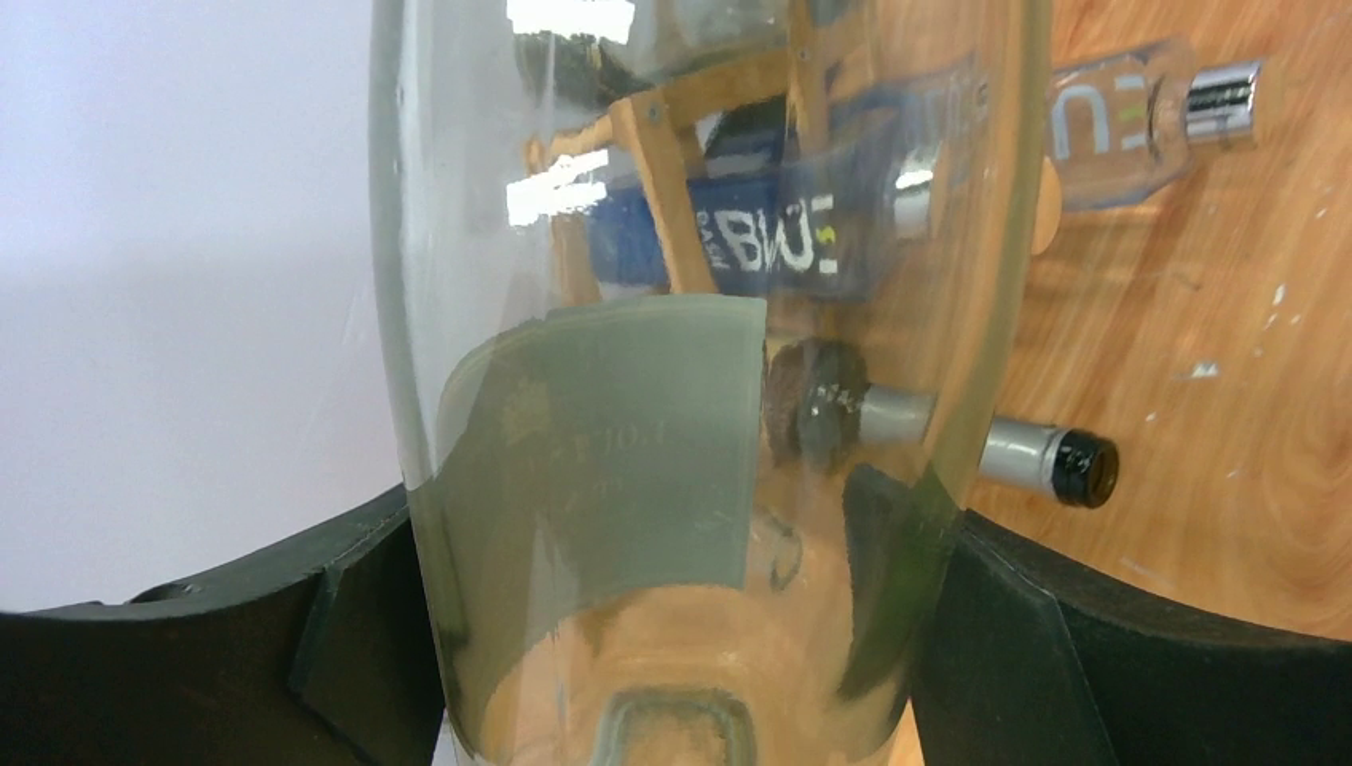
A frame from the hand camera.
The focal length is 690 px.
Prompt: How long is it, the silver cap at (1223, 94)? [inches] No need to be exact.
Response: My estimate is 1 inch.

Prompt: Let me know the depth of the silver cap at (1223, 94). [inches] No need to be exact.
Response: The camera is 10 inches from the silver cap at (1223, 94).

